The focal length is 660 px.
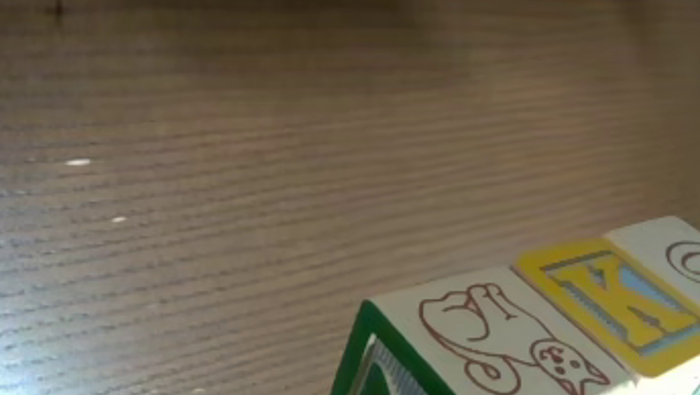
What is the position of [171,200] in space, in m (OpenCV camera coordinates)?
(-0.048, 0.001, 0.178)

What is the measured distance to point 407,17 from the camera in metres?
0.21

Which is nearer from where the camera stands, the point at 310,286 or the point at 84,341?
the point at 84,341

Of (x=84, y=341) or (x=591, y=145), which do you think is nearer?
(x=84, y=341)

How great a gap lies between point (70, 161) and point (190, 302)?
0.05 meters

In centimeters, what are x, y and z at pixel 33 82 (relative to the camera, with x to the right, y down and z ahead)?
(-7.2, -2.6, 15.3)

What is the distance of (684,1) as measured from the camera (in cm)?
30.1

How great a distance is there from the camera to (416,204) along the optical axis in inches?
9.04

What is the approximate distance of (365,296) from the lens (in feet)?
0.74

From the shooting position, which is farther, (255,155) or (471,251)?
(471,251)

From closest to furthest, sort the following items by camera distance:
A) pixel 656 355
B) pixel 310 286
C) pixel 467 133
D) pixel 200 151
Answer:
1. pixel 656 355
2. pixel 200 151
3. pixel 310 286
4. pixel 467 133

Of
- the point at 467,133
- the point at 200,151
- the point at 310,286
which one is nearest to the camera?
the point at 200,151

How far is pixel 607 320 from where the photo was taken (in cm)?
10.2

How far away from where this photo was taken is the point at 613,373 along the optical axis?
92mm

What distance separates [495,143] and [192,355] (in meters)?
0.13

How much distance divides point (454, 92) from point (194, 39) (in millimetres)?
95

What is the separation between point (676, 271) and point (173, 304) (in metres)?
0.13

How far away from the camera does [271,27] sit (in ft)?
0.61

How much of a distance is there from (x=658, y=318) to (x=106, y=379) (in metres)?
0.14

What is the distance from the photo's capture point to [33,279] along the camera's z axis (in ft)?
0.53

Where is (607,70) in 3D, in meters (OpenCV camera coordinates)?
(0.108, -0.053, 0.278)

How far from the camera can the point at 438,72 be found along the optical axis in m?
0.22

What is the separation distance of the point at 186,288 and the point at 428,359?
0.370 feet
